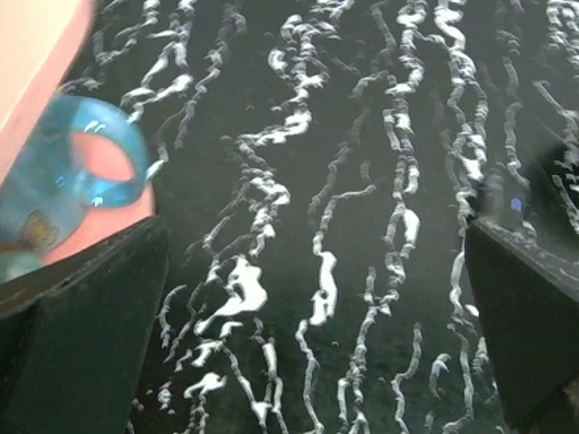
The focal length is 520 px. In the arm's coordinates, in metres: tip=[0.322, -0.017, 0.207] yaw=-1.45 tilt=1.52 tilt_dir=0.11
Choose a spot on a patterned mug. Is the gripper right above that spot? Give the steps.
Patterned mug: at (48, 192)
Going straight down, the gripper lands at: (281, 394)
Error right in the image ≈ -0.132 m
Error up in the image ≈ 0.074 m
Image right, in the arm's axes = (cos(yaw), sin(yaw)) = (cos(-1.45), sin(-1.45)) = (0.121, -0.993)
Image up, in the arm's axes = (-sin(yaw), cos(yaw)) = (0.993, 0.121)
Move = error right × image right + error up × image up = -0.132 × (0.121, -0.993) + 0.074 × (0.993, 0.121) = (0.058, 0.140) m
New position = tip + move = (0.322, -0.017) + (0.058, 0.140) = (0.380, 0.123) m
Length of the move = √(0.058² + 0.140²) = 0.152 m
Lined up (within 0.02 m)? 0.152 ≥ 0.02, so no
